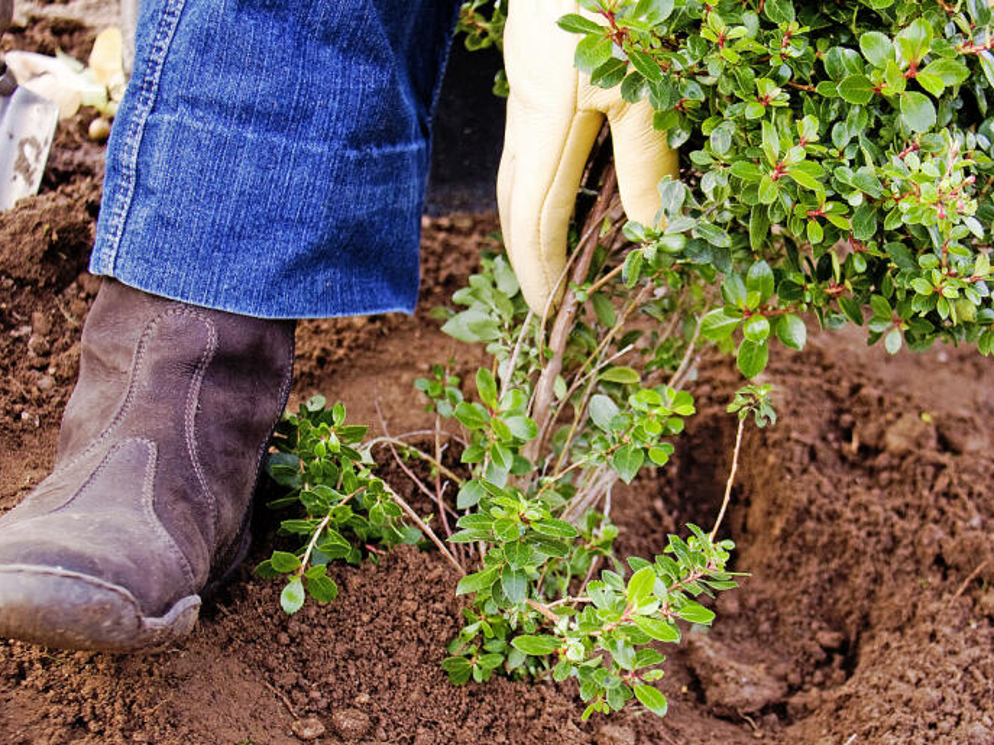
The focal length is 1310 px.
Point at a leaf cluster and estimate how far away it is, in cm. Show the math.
Pixel: (327, 501)
Opposite edges: (324, 399), (324, 602)
Apparent span = 602 − 399 = 203 px
Physical span ≈ 9.2 cm
Depth = focal length × physical span / apparent span = 1310 × 9.2 / 203 = 59.4 cm
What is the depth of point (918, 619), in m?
0.72
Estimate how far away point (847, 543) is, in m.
0.76
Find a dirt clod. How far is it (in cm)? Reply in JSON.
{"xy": [44, 236], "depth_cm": 72.4}
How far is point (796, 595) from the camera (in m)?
0.75
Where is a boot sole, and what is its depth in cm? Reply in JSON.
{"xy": [58, 609], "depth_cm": 49.3}
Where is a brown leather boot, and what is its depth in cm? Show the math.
Pixel: (133, 482)
Opposite edges: (32, 641), (240, 317)
Apparent span = √((240 − 32)² + (641 − 317)²) = 385 px
Physical span ≈ 16.8 cm
Depth = focal length × physical span / apparent span = 1310 × 16.8 / 385 = 57.2 cm
